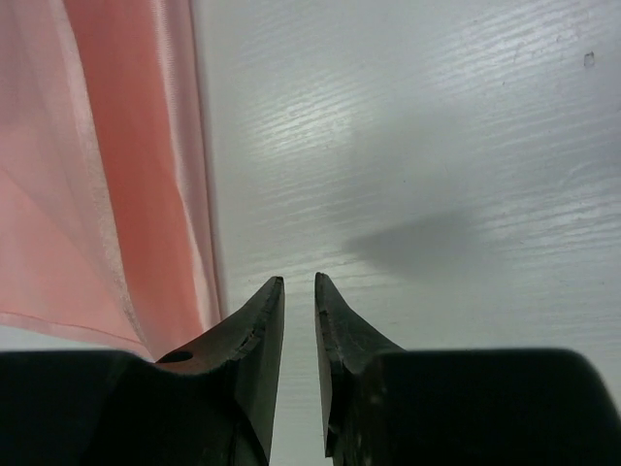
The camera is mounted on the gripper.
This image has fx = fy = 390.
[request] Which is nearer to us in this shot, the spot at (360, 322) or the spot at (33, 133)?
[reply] the spot at (360, 322)
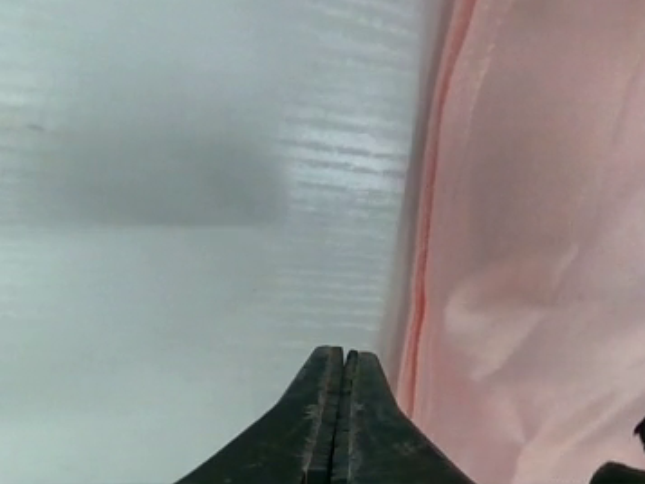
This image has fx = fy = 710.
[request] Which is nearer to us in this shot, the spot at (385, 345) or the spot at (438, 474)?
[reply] the spot at (438, 474)
